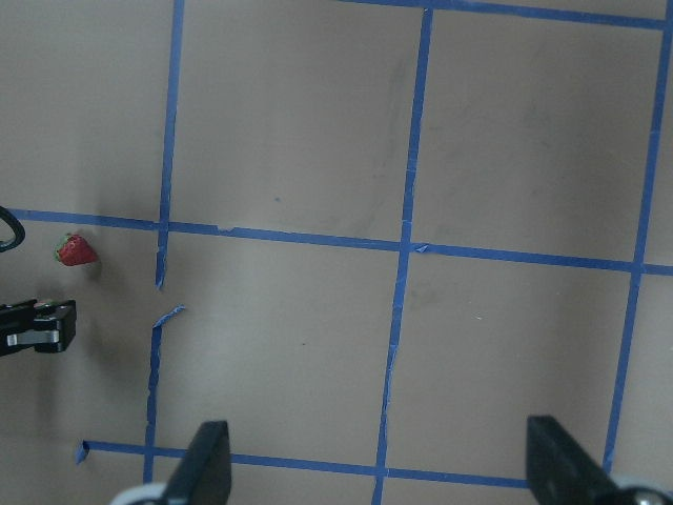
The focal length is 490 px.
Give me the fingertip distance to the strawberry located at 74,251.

40.9 centimetres.

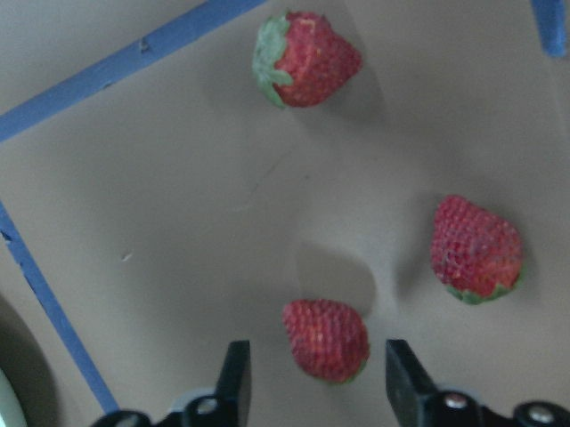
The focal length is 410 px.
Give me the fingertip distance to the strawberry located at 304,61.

11.0 centimetres.

